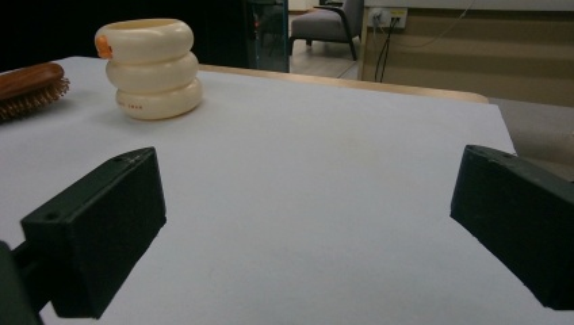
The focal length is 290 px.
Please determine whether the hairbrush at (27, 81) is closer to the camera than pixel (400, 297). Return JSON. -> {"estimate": false}
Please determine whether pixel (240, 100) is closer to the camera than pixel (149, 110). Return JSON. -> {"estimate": false}
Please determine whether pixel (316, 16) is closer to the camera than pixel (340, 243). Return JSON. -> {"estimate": false}
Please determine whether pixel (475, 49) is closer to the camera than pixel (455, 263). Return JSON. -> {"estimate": false}
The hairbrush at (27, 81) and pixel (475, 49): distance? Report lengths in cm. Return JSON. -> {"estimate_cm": 149.3}
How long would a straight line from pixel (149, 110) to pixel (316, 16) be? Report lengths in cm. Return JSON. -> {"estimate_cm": 321.0}
